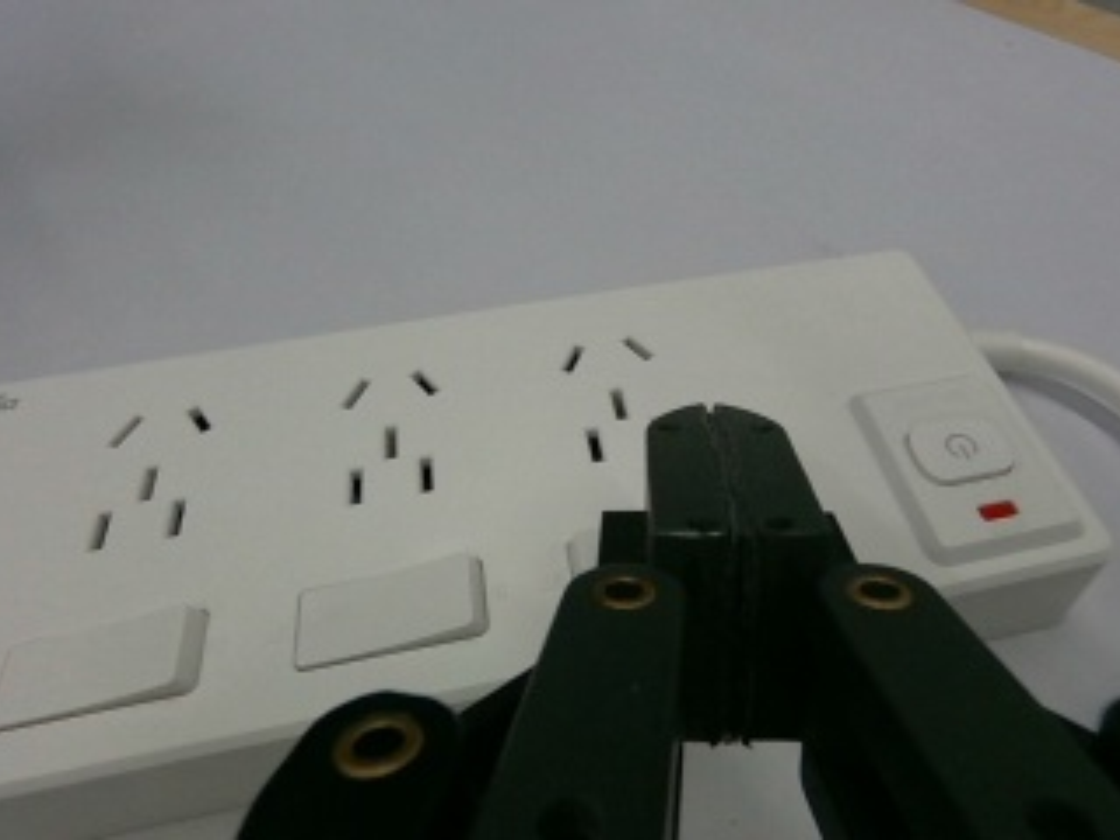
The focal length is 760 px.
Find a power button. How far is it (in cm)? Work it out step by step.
Position in the image: (960, 449)
Edge pixels: (916, 455), (1010, 446)
Apparent span = √((1010 - 916)² + (455 - 446)²) = 94 px
Real span ≈ 1.7 cm
Depth = focal length × real span / apparent span = 760 × 1.7 / 94 = 13.7 cm
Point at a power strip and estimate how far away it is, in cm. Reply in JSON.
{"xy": [229, 537], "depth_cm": 13.0}
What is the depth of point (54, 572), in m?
0.126
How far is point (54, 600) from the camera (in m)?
0.122
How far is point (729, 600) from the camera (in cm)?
7.6
